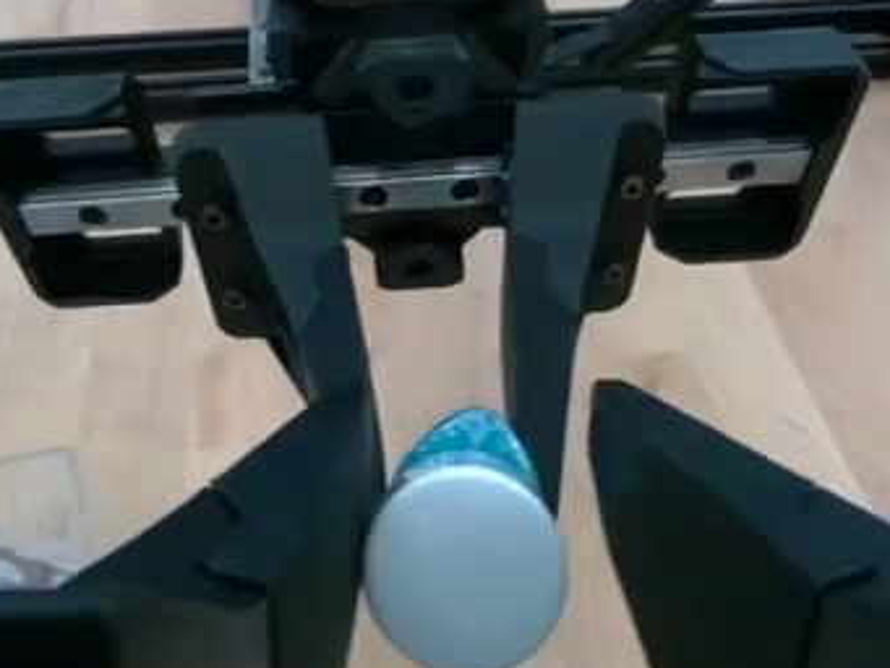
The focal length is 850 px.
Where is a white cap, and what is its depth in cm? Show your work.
Position in the image: (463, 570)
Endpoints: (366, 571), (565, 571)
Size in the image = 565 - 366 = 199 px
Real size ~ 2.1 cm
Distance from the camera = focal length * real size / size in the image = 850 * 2.1 / 199 = 9.0 cm
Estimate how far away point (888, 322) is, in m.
0.411
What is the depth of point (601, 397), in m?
0.103
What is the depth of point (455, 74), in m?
0.168
